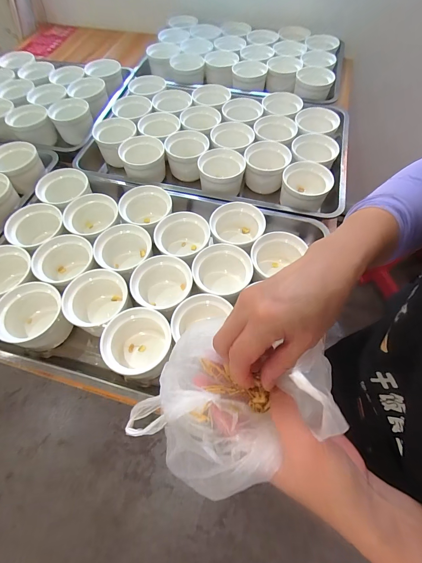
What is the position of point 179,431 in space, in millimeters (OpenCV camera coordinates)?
(-26, 125, 234)

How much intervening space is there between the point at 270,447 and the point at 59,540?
1.073m

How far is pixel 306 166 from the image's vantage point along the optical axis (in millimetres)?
570

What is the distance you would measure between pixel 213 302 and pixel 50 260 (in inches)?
12.65

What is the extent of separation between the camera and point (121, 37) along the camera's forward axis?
1.037m

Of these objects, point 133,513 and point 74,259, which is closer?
point 74,259

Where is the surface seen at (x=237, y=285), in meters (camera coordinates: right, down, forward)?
(0.048, 0.007, 0.515)

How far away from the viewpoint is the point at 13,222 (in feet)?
1.635

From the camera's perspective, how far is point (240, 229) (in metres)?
0.562

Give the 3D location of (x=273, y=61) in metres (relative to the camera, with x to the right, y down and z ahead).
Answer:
(0.176, -0.620, 0.789)

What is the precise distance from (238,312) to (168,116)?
2.052 feet

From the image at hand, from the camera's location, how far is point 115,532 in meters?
0.913

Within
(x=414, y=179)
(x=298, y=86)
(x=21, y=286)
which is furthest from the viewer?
(x=298, y=86)

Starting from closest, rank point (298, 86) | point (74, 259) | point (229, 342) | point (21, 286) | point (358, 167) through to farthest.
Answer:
point (229, 342)
point (21, 286)
point (74, 259)
point (298, 86)
point (358, 167)

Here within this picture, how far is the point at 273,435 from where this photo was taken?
216 mm

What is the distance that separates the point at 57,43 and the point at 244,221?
1130 millimetres

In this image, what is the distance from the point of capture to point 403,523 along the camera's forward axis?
19.2cm

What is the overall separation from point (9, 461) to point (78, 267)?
906mm

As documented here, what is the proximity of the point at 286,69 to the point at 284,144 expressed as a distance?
0.313 meters

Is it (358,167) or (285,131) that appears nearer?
(285,131)

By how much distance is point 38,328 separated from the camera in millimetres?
472

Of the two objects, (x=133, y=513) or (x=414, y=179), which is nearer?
(x=414, y=179)

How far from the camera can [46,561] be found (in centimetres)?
83.8
